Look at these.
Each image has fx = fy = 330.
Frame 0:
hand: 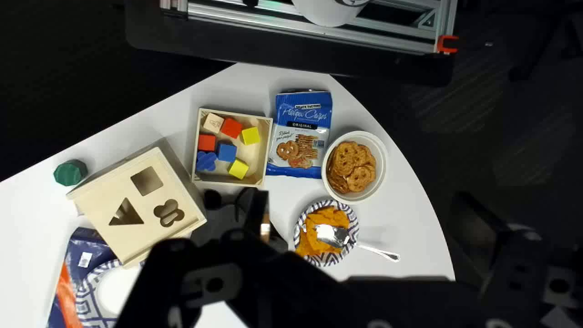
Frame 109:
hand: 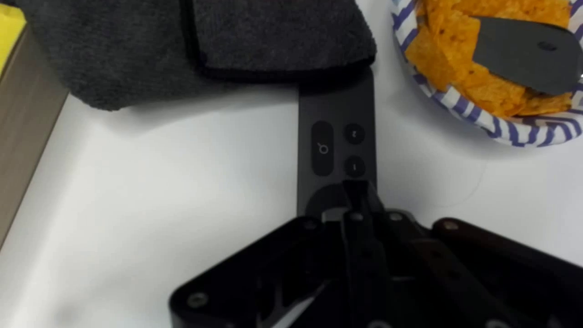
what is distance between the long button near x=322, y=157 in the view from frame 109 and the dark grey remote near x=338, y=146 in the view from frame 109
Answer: 12 millimetres
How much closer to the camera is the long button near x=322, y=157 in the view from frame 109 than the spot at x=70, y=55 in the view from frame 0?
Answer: 1062 millimetres
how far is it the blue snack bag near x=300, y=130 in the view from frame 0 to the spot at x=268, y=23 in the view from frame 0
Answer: 208 millimetres
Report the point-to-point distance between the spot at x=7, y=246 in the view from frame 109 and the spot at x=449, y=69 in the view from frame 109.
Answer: 240 millimetres
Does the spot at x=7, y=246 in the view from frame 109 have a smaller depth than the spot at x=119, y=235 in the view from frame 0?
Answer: yep
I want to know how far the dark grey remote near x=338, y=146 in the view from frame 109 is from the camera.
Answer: 192 millimetres
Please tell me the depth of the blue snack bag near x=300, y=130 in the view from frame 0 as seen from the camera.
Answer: 674 millimetres
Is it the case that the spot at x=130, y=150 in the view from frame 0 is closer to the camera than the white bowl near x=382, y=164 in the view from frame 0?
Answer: yep
